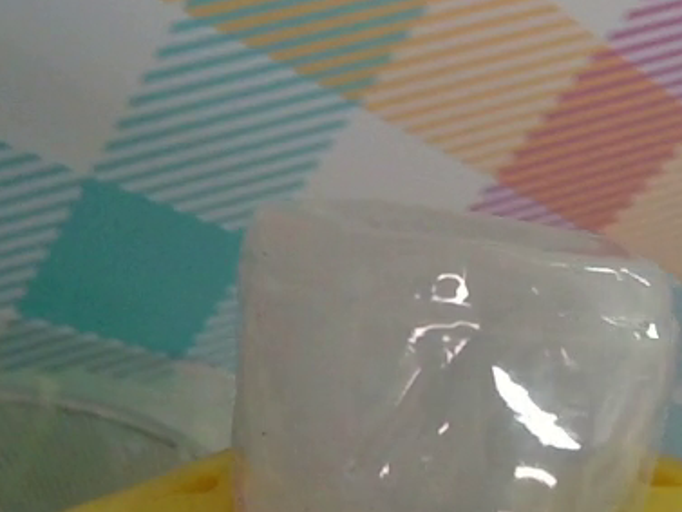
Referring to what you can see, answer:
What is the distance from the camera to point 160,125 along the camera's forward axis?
0.315 m

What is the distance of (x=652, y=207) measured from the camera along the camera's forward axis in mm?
401

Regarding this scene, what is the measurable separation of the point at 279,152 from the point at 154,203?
0.062 m

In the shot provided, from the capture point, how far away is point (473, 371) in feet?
0.222

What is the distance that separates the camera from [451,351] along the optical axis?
0.068 metres

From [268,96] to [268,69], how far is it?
1.3cm

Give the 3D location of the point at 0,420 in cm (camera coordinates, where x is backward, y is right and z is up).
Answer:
(-29.5, -13.2, -6.4)

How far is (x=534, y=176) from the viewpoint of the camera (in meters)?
0.370

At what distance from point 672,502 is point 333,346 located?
3.9 centimetres

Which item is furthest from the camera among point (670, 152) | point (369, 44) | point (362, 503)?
point (670, 152)

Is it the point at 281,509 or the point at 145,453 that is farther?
the point at 145,453

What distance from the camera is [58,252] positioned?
346mm

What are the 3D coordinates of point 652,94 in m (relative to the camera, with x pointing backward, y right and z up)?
(-0.352, 0.163, 0.084)

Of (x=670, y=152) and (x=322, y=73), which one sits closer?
(x=322, y=73)

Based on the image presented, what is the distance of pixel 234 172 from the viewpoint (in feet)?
1.102

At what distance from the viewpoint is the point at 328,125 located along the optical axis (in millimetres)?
329

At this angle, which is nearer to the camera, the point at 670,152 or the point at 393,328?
the point at 393,328

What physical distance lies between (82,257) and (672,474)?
0.316m

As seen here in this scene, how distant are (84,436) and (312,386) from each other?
271mm

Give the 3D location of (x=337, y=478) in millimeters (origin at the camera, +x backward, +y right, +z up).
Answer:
(-66, 0, -20)

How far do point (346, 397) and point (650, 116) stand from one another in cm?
34.7

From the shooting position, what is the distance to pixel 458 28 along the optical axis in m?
0.311

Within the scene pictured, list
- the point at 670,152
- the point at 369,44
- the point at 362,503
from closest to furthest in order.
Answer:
1. the point at 362,503
2. the point at 369,44
3. the point at 670,152
